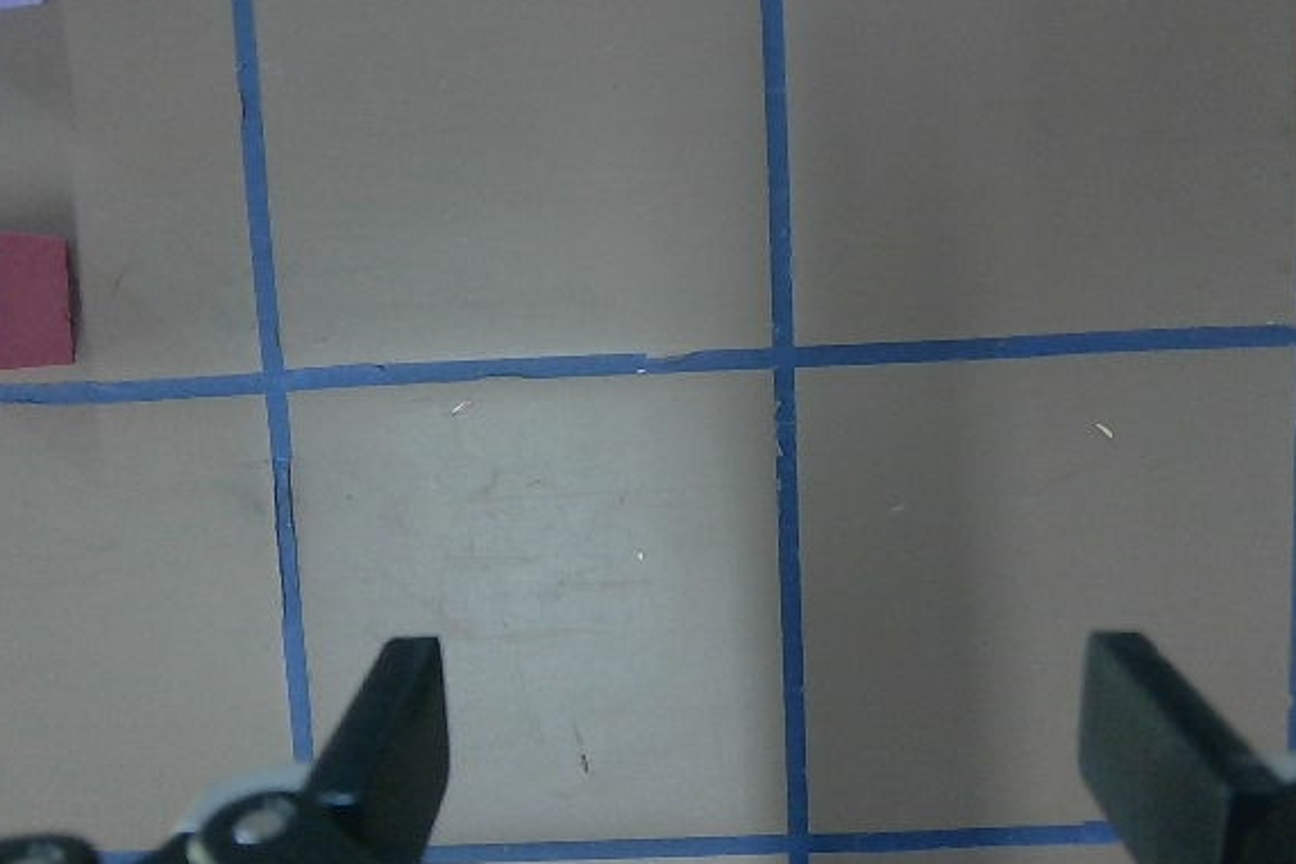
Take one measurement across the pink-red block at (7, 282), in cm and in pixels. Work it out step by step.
True span ≈ 5.9 cm
Opposite edges: (7, 232), (7, 368)
Span in the image = 368 − 232 = 136 px
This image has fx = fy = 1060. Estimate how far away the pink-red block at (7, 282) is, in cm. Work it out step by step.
Depth = focal length × true span ÷ span in the image = 1060 × 5.9 ÷ 136 = 46.0 cm
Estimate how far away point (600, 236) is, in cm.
49.2
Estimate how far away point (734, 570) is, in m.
0.51
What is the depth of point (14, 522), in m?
0.51
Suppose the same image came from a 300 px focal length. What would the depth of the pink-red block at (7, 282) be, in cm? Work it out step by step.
Depth = focal length × true span ÷ span in the image = 300 × 5.9 ÷ 136 = 13.0 cm
